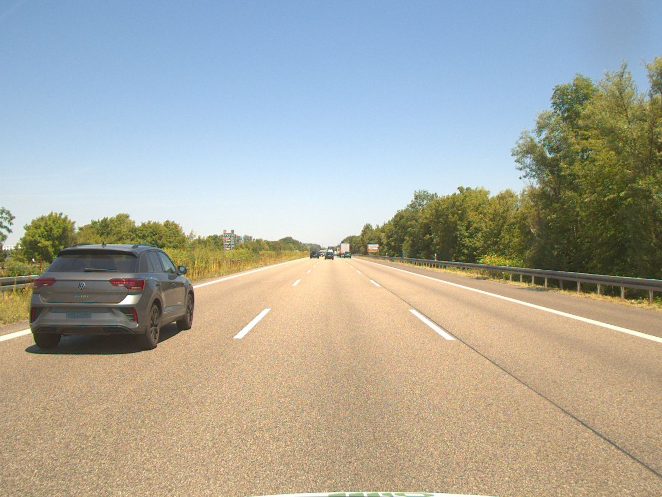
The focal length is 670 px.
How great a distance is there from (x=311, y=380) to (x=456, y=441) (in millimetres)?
2866

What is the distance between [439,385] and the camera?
7.83 meters

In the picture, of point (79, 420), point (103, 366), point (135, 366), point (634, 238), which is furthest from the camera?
point (634, 238)

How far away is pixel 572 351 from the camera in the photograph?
34.1 feet

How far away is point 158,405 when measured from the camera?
6749mm

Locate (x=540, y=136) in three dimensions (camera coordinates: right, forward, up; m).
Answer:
(11.70, 37.03, 5.95)

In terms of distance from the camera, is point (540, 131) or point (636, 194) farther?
point (540, 131)

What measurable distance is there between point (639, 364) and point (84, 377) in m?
7.36

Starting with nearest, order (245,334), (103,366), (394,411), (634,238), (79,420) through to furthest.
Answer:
(79,420), (394,411), (103,366), (245,334), (634,238)

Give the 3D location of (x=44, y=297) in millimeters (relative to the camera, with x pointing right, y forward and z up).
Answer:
(-3211, 7568, -520)

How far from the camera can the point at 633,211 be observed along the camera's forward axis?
85.9ft

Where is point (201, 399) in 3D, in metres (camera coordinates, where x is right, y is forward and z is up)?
(-1.35, 7.01, -1.50)

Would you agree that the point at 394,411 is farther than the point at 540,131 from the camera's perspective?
No

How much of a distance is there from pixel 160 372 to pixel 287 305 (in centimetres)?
1068

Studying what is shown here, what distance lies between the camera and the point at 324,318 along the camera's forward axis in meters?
15.6

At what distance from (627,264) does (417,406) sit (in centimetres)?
2655

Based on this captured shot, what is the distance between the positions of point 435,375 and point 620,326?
24.5 feet

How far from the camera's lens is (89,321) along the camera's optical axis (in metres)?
7.72

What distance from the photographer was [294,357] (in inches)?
384

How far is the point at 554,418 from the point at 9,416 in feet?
16.6

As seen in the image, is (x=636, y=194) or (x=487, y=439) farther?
(x=636, y=194)

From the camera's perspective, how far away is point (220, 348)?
1062 cm

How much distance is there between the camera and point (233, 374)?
27.6ft
